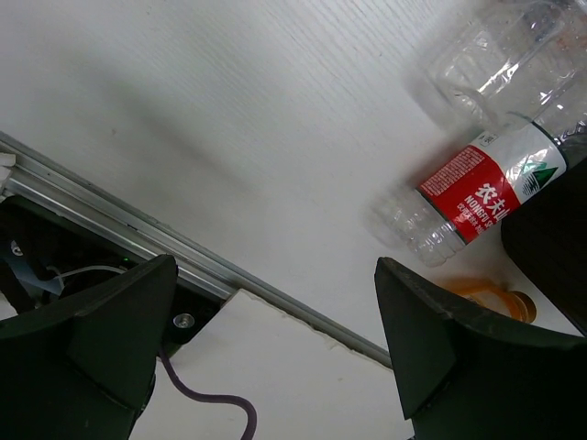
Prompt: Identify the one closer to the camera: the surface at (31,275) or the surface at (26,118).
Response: the surface at (26,118)

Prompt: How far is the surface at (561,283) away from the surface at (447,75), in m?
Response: roughly 0.192 metres

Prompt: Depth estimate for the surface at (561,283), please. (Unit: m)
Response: roughly 0.290 metres

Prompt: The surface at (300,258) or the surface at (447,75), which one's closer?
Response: the surface at (447,75)

